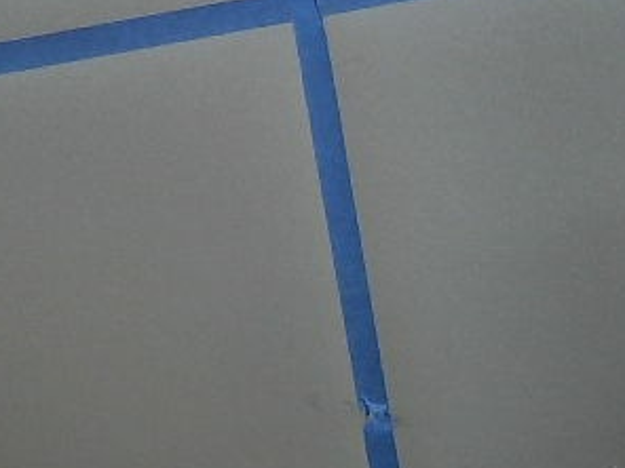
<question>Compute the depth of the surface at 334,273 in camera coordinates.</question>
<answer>I'd say 12.7in.</answer>
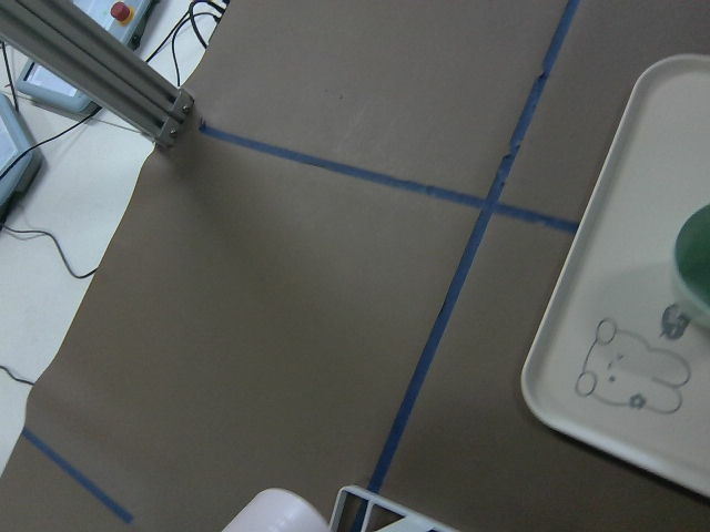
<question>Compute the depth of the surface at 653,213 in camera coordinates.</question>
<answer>I'd say 15.0in.</answer>
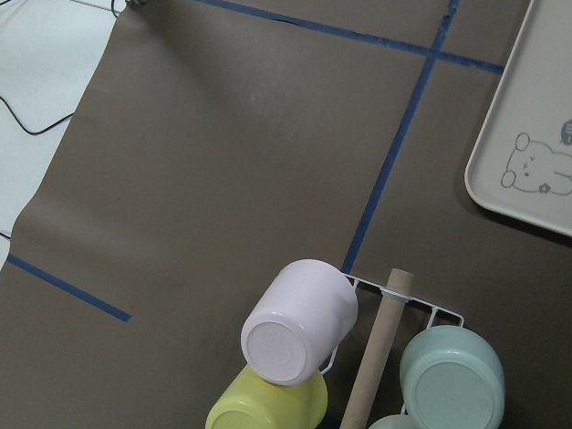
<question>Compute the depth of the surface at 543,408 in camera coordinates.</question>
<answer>I'd say 14.8in.</answer>
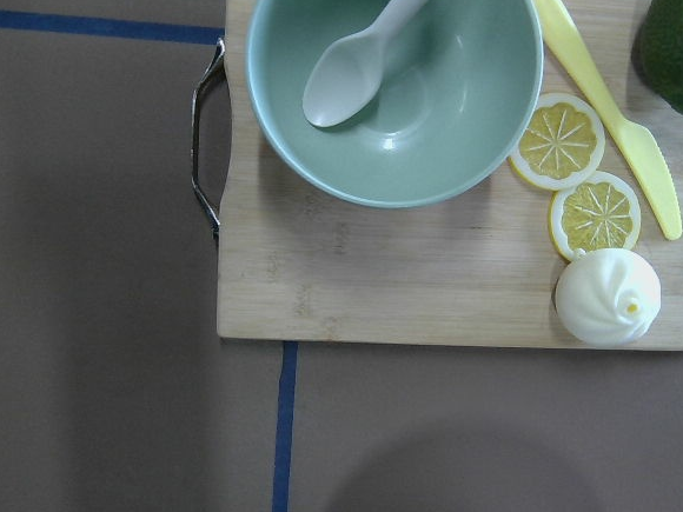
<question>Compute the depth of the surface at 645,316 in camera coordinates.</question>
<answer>I'd say 12.1in.</answer>
